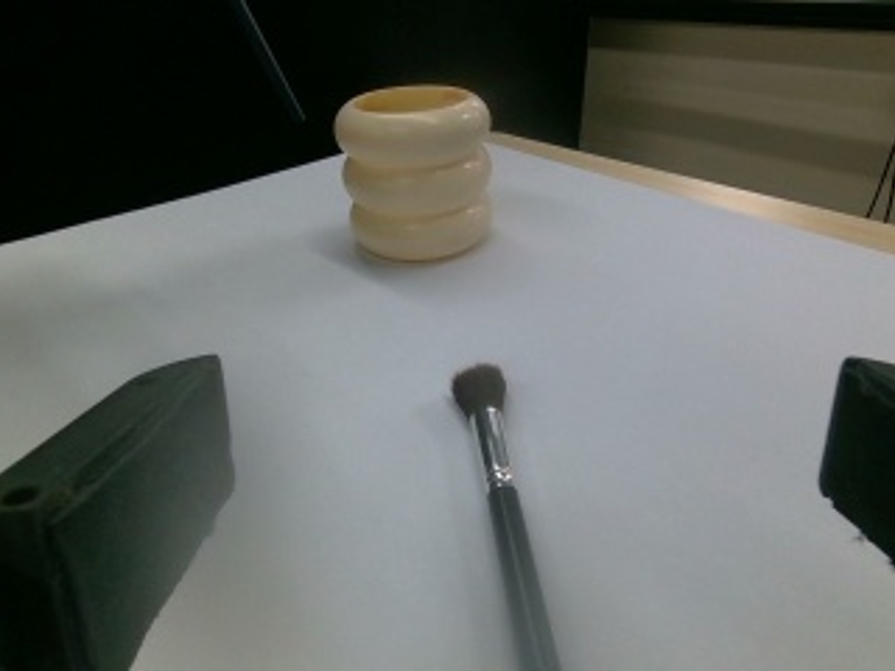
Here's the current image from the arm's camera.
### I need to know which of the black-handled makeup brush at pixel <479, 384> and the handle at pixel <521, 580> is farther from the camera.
the black-handled makeup brush

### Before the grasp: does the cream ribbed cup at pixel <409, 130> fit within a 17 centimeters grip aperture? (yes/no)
yes

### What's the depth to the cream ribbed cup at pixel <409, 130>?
36.2 centimeters

